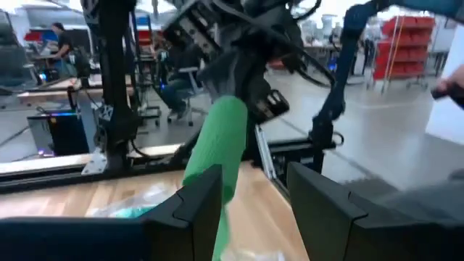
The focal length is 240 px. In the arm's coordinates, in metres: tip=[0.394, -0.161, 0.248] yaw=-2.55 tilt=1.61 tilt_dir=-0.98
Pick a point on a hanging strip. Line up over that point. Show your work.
Hanging strip: at (221, 138)
Going straight down, the gripper lands: below the picture
Error right in the picture ≈ -0.019 m
Error up in the picture ≈ 0.063 m
Picture right, in the arm's axes = (cos(yaw), sin(yaw)) = (cos(-2.55), sin(-2.55)) = (-0.830, -0.558)
Picture up, in the arm's axes = (-sin(yaw), cos(yaw)) = (0.558, -0.830)
Move = error right · picture right + error up · picture up = -0.019 · (-0.830, -0.558) + 0.063 · (0.558, -0.830) = (0.051, -0.042) m
Target = tip + move = (0.394, -0.161) + (0.051, -0.042) = (0.445, -0.203) m
Distance to move = √(0.051² + (-0.042)²) = 0.066 m
Lined up already (within 0.02 m)? 0.066 ≥ 0.02, so no
